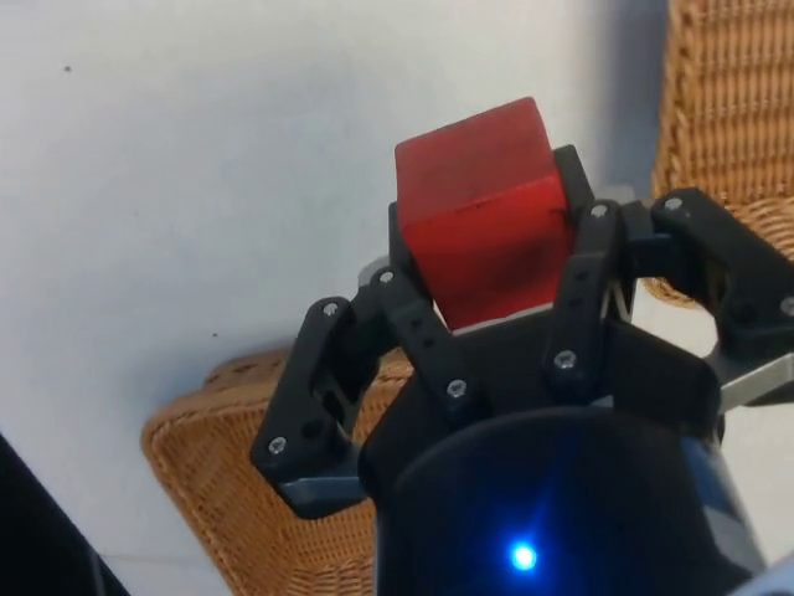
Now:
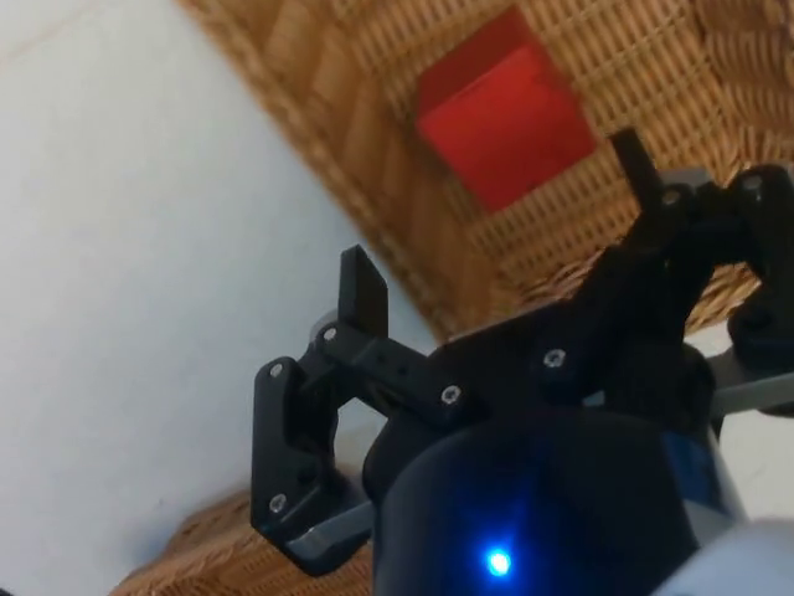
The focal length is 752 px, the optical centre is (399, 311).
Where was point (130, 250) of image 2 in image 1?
[364, 55]
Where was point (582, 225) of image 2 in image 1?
[758, 173]
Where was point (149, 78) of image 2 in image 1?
out of view
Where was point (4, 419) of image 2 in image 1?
[111, 191]
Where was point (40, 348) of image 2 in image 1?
[205, 126]
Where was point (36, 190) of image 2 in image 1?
out of view
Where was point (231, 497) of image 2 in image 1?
[290, 347]
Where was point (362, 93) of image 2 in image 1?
out of view
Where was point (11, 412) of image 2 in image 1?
[124, 187]
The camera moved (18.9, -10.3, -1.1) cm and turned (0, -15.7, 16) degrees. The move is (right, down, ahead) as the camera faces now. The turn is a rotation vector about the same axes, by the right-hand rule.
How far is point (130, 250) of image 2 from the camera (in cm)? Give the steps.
In image 1: (364, 55)
Lens distortion: small
Corrected for the turn = (364, 55) rotated by (0, 15.7, -16) degrees = (499, 43)
Disparity in x = 499 - 130 = 369 px
Pixels from centre = 499 - 399 = 100 px
Depth = (focal length * move right - pixels from centre * move ahead) / disparity = (752 * 18.9 - 100 * (-1.1)) / 369 = (14212.8 - (-110)) / 369 = 14322.8 / 369 = 38.8 cm
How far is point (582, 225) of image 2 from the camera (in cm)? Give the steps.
In image 1: (758, 173)
Lens distortion: small
Corrected for the turn = (758, 173) rotated by (0, 15.7, -16) degrees = (987, 4)
Disparity in x = 987 - 582 = 405 px
Pixels from centre = 987 - 399 = 588 px
Depth = (focal length * move right - pixels from centre * move ahead) / disparity = (752 * 18.9 - 588 * (-1.1)) / 405 = (14212.8 - (-646.8)) / 405 = 14859.6 / 405 = 36.7 cm
